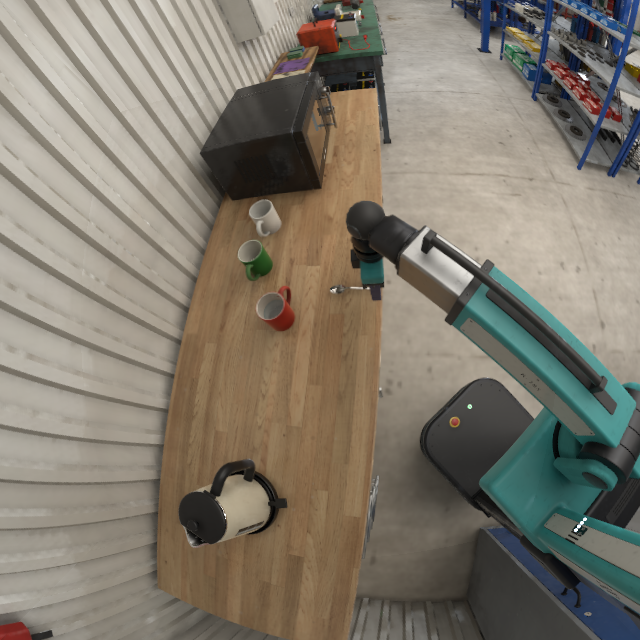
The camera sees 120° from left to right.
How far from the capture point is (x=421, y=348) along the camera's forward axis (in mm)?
1624

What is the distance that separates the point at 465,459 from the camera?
1.132 m

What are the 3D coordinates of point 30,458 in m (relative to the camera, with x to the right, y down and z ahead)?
(-0.614, 0.294, 0.388)

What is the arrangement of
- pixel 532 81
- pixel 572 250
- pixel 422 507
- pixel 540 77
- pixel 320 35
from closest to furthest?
pixel 422 507 < pixel 320 35 < pixel 572 250 < pixel 540 77 < pixel 532 81

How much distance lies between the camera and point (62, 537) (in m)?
0.402

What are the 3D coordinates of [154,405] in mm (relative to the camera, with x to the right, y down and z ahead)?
(-494, 255, 794)

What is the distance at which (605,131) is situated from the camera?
1.682 m

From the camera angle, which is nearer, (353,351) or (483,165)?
(353,351)

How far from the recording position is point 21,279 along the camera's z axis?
40.2cm

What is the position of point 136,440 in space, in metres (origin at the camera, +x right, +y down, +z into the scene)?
(-0.518, 0.340, 0.706)

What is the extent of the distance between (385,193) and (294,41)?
1571mm

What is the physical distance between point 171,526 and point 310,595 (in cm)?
45.5

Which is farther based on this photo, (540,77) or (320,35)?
(540,77)

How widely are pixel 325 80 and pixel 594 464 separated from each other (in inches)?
158.35

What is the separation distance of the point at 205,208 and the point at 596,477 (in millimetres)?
1313

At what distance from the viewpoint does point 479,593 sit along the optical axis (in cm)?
88.8

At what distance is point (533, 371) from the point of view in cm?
36.3

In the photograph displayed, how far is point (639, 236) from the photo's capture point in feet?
4.696

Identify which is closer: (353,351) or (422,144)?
(353,351)

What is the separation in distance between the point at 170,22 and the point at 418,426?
2.106 m

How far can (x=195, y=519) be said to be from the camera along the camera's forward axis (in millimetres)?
486

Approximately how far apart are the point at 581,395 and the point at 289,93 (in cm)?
117.0

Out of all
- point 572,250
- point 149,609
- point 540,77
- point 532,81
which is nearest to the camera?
point 149,609
